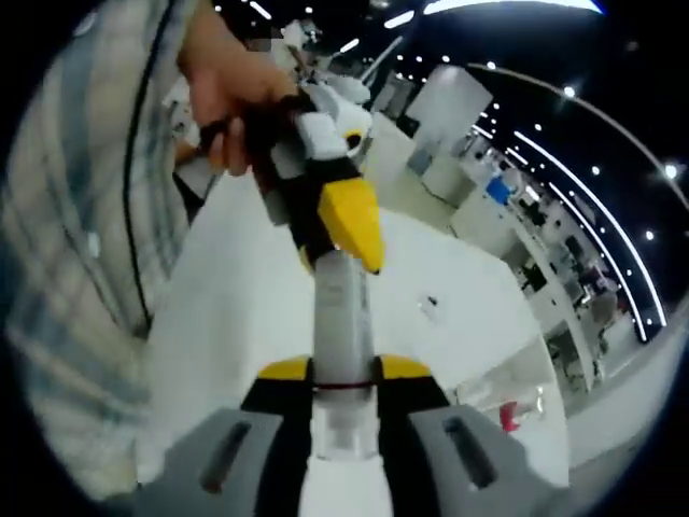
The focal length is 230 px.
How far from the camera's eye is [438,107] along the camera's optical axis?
3184mm

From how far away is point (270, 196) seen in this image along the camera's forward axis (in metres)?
0.165

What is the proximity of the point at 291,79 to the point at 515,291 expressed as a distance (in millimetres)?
992

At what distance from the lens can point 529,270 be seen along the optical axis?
92.02 inches

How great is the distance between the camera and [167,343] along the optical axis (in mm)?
176

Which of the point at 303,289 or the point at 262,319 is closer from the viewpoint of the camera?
the point at 262,319

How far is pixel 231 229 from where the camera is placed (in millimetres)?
322

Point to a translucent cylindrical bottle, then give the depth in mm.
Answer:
(342, 311), 113 mm

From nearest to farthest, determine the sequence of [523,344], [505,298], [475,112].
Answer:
[523,344] < [505,298] < [475,112]

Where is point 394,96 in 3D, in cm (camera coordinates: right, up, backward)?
(117.1, 375.4, -422.8)

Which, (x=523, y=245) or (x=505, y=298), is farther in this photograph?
(x=523, y=245)

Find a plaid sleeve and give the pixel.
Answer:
(97, 247)

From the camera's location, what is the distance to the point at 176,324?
19.5 centimetres

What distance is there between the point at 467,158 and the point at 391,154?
204.6cm

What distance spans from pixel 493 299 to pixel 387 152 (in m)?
1.647

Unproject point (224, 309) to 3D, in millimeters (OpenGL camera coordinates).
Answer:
(-145, -64, -240)

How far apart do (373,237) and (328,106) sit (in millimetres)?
123

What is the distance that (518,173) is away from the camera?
336.2 cm

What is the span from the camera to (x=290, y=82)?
0.439 ft
